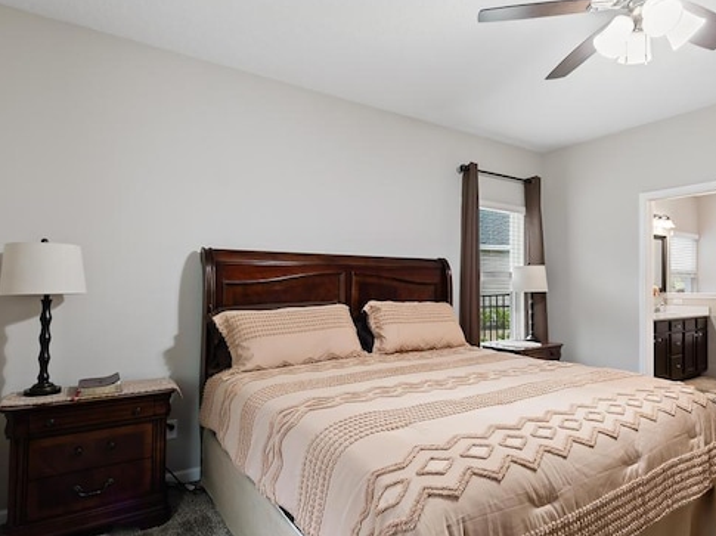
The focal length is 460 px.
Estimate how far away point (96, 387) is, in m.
2.299
